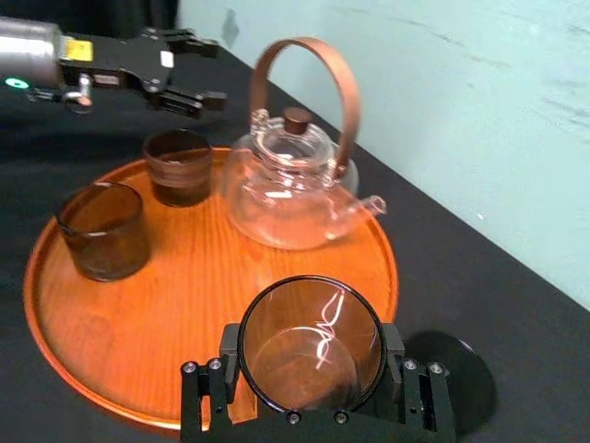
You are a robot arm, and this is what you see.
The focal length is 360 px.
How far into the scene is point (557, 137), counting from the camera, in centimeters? 35.1
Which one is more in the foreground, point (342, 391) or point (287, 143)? point (342, 391)
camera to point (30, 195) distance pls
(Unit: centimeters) 38.7
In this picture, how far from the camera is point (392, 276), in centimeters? 35.2
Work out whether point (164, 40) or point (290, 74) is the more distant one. point (290, 74)
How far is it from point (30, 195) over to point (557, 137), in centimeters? 54.4
